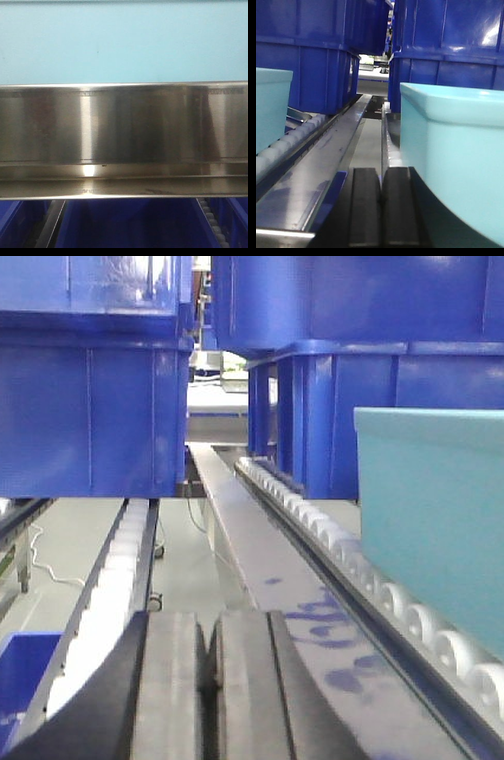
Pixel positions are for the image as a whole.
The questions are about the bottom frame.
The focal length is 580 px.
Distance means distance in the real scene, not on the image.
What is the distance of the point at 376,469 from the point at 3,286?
33.4cm

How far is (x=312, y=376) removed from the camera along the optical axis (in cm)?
60.0

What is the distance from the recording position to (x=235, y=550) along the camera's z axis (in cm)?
42.1

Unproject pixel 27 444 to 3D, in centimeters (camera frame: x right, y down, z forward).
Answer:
(-22.9, -6.4, 57.7)

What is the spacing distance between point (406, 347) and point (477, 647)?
374 millimetres

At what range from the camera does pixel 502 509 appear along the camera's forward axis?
27.5 cm

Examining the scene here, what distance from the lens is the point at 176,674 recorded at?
89 millimetres

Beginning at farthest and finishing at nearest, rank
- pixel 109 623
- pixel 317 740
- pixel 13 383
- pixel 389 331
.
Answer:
1. pixel 389 331
2. pixel 13 383
3. pixel 109 623
4. pixel 317 740

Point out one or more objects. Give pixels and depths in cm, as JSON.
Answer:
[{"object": "light blue bin", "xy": [478, 544], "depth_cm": 29.0}]

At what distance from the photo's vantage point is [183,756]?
7.3 centimetres

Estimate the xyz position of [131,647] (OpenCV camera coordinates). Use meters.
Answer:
(-0.020, 0.023, 0.096)

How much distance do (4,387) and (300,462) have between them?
0.314 meters

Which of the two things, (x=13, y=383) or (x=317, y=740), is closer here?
(x=317, y=740)

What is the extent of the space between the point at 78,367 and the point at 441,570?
1.316 ft

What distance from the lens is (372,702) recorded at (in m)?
0.239

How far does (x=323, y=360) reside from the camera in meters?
0.593

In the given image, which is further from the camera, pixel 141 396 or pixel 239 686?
pixel 141 396

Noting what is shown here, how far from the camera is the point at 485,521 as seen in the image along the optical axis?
0.286 metres
